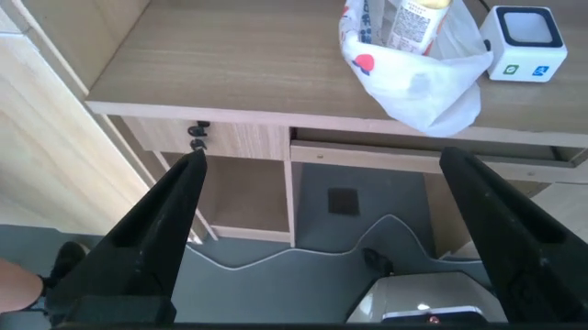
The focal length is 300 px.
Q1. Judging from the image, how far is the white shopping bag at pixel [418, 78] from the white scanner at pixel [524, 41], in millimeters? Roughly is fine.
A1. Around 225 mm

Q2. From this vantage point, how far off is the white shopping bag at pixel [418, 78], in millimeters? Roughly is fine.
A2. Around 394 mm

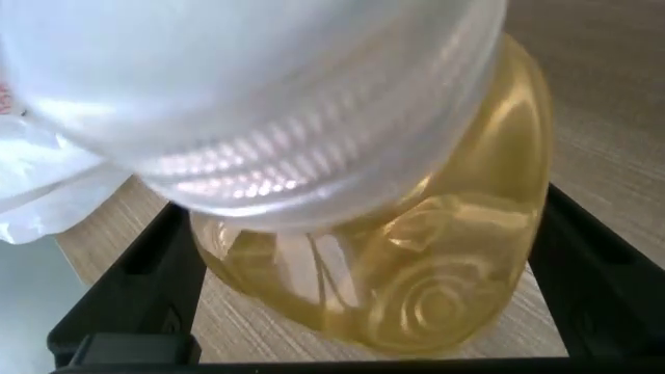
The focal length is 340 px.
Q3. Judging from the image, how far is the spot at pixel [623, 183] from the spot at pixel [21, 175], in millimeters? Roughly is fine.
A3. Around 389 mm

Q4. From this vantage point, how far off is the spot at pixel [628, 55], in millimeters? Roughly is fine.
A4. Around 195 mm

